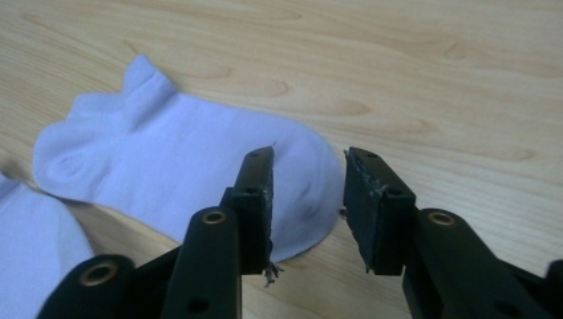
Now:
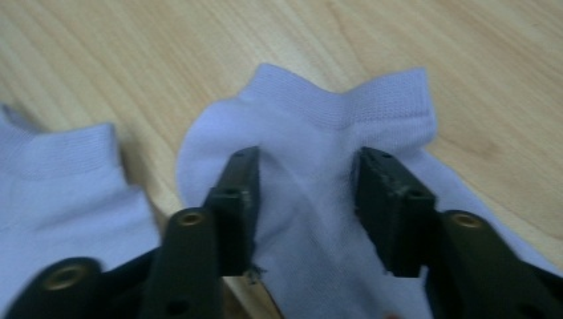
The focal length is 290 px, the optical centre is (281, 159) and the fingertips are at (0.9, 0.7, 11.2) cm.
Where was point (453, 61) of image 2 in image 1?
[202, 37]
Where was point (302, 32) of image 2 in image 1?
[111, 62]
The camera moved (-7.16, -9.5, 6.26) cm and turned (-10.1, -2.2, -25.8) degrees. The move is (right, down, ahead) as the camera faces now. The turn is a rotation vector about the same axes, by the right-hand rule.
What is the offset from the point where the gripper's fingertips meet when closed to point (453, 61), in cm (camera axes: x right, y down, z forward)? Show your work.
Match in image 1: (202, 37)
Lens distortion: small
Corrected for the turn = (202, 37) rotated by (10.1, 2.2, 25.8) degrees = (285, -49)
Shift in x = 285 - 453 = -168 px
Pixels from centre = 285 - 281 = 4 px
Depth = (focal length * move right - pixels from centre * move ahead) / shift = (290 * (-7.16) - 4 * 6.26) / (-168) = (-2076.4 - 25.04) / (-168) = -2101.44 / (-168) = 12.5 cm
Right of the camera = (x - centre x) * depth / focal length = (453 - 281) * 12.5 / 290 = 7.4 cm
Down from the camera = (y - centre y) * depth / focal length = (61 - 159) * 12.5 / 290 = -4.2 cm
From the fingertips = (right, down, depth) - fingertips = (7.4, -4.2, 12.5) - (0.9, 0.7, 11.2) = (6.5, -4.9, 1.3) cm
Is that point where the fingertips would close? no
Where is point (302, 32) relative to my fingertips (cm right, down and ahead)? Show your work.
Match in image 1: (111, 62)
Lens distortion: small
Corrected for the turn = (111, 62) rotated by (10.1, 2.2, 25.8) degrees = (184, -65)
Shift in x = 184 - 302 = -118 px
Pixels from centre = 184 - 281 = -97 px
Depth = (focal length * move right - pixels from centre * move ahead) / shift = (290 * (-7.16) - (-97) * 6.26) / (-118) = (-2076.4 - (-607.22)) / (-118) = -1469.18 / (-118) = 12.5 cm
Right of the camera = (x - centre x) * depth / focal length = (302 - 281) * 12.5 / 290 = 0.9 cm
Down from the camera = (y - centre y) * depth / focal length = (32 - 159) * 12.5 / 290 = -5.5 cm
From the fingertips = (right, down, depth) - fingertips = (0.9, -5.5, 12.5) - (0.9, 0.7, 11.2) = (0.0, -6.2, 1.3) cm
Is that point where the fingertips would close? no
